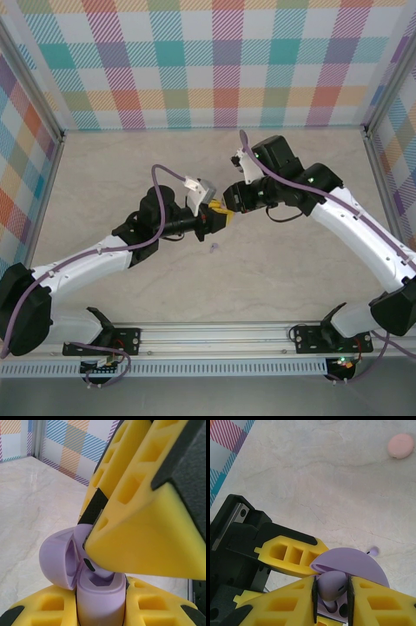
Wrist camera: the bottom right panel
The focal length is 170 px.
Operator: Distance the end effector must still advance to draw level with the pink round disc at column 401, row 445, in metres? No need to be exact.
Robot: 0.30 metres
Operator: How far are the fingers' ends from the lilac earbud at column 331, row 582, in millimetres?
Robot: 5 millimetres
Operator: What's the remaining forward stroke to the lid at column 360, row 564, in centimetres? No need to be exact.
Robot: 1 centimetre
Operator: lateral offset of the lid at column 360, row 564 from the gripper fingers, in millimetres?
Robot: right by 16 millimetres
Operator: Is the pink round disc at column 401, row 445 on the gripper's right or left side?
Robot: right
